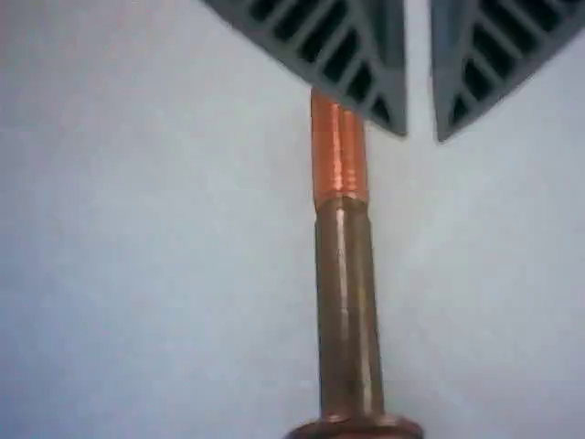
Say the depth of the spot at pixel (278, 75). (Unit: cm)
roughly 16.0 cm

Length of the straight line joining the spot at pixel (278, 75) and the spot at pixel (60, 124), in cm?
roughly 8.9 cm

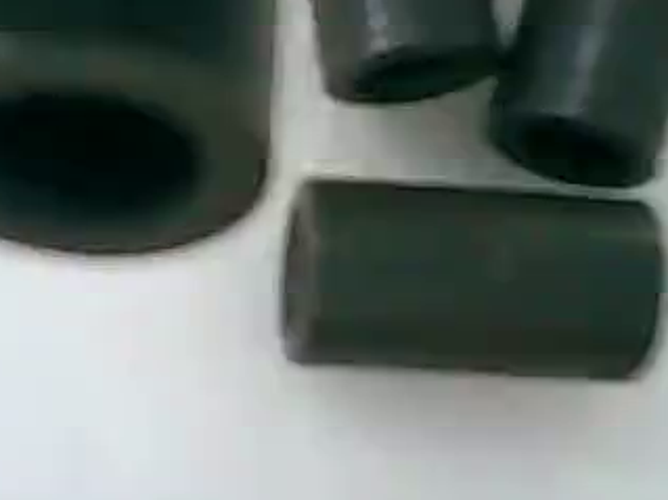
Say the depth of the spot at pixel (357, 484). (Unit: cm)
roughly 23.7 cm

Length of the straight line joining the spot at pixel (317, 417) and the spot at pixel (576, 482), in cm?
roughly 6.5 cm

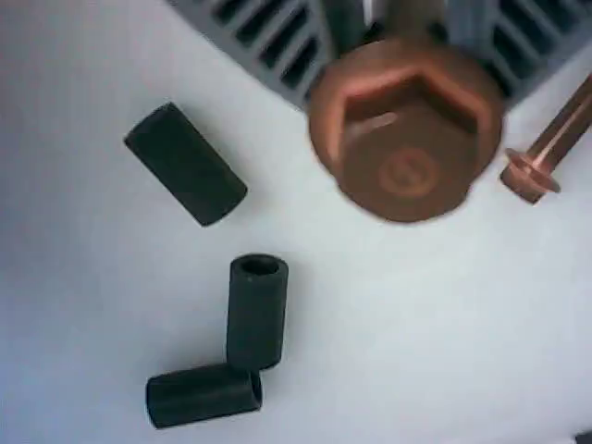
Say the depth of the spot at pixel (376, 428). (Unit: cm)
roughly 22.8 cm

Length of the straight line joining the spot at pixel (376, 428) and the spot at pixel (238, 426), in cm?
roughly 7.5 cm

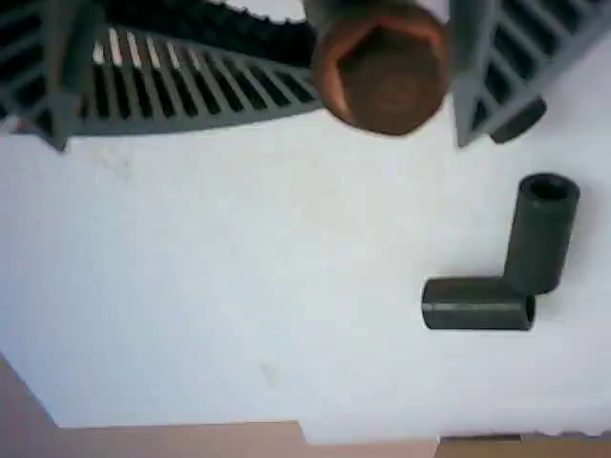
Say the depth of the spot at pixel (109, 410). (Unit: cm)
roughly 22.3 cm

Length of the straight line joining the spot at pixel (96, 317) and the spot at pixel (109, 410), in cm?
roughly 4.8 cm

